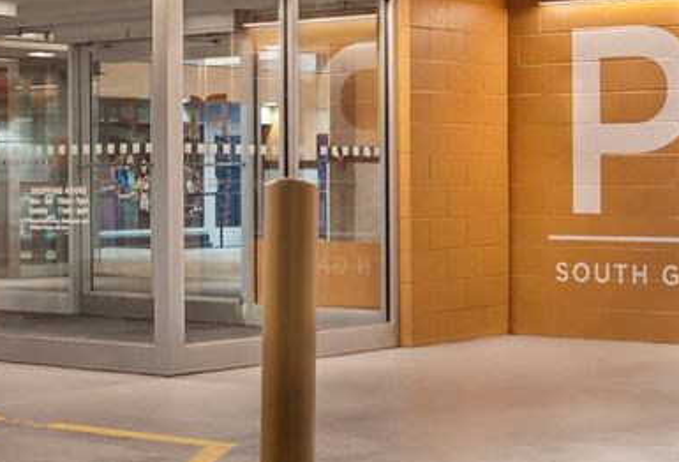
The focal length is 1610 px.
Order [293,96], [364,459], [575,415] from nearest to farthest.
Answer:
[364,459] → [575,415] → [293,96]

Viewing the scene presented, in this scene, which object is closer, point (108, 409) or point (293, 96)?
point (108, 409)

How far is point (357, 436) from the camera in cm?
875

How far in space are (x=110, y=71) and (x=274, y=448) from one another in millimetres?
7644

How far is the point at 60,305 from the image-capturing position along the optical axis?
570 inches

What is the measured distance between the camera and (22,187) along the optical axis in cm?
1335

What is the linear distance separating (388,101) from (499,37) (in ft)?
4.74

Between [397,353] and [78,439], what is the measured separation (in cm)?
442

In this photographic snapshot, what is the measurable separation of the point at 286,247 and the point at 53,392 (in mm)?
4944

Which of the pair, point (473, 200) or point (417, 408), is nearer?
point (417, 408)

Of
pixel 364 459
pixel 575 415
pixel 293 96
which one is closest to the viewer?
pixel 364 459

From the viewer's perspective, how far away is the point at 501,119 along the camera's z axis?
14079 millimetres

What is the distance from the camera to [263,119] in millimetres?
12587

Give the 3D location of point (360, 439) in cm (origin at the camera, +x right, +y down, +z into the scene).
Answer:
(11, 112, 863)

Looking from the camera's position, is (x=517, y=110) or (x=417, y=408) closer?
(x=417, y=408)

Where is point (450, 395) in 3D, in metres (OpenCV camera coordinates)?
(0.71, 1.06, 10.33)

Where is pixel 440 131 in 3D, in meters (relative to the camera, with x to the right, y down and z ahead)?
(0.84, -0.83, 13.45)

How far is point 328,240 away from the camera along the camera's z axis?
13.2 metres

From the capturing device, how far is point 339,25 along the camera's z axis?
12994 mm

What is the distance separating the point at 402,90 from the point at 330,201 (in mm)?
1096

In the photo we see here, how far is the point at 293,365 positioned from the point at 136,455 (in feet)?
7.34

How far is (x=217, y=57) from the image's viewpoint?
12.3 meters

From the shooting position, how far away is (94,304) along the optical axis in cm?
1425
